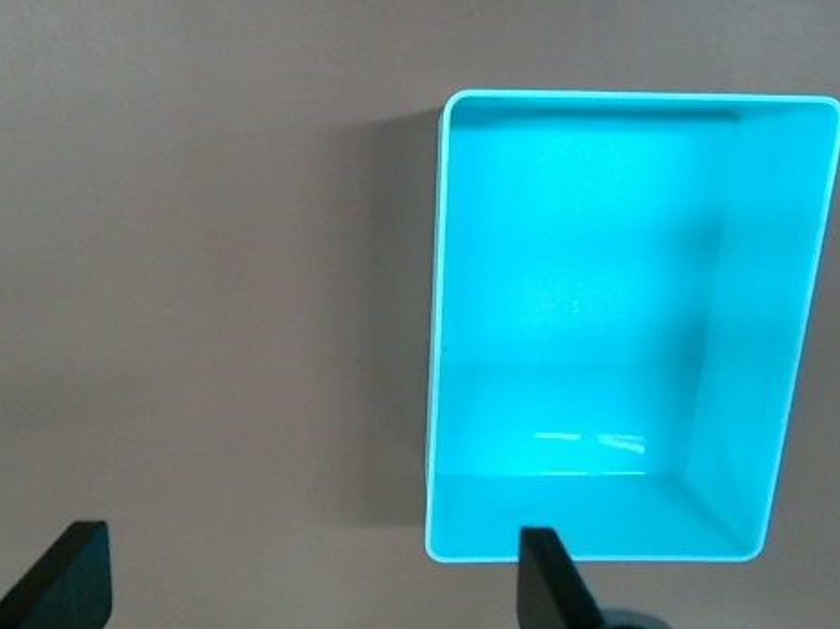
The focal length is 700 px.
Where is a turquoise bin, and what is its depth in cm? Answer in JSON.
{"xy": [628, 238], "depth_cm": 52.8}
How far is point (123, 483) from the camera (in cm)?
58.0
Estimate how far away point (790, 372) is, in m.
0.456
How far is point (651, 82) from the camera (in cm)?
49.6
